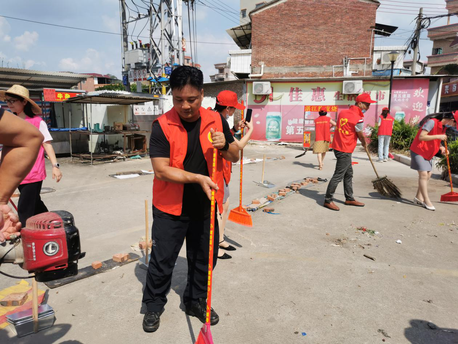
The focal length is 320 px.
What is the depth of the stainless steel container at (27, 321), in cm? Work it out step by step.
Edge pixels: (8, 322), (52, 308)
Actual size: about 38.4 cm
Size in pixels = sqrt((52 - 8)^2 + (322 - 308)^2) = 46 px
Distance = focal length * actual size / size in pixels = 320 * 38.4 / 46 = 267.1 cm
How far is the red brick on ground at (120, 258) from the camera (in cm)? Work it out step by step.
Edge pixels: (112, 259), (129, 256)
Actual size: about 20.1 cm
Size in pixels = sqrt((129 - 112)^2 + (259 - 256)^2) = 17 px
Distance = focal length * actual size / size in pixels = 320 * 20.1 / 17 = 378.4 cm
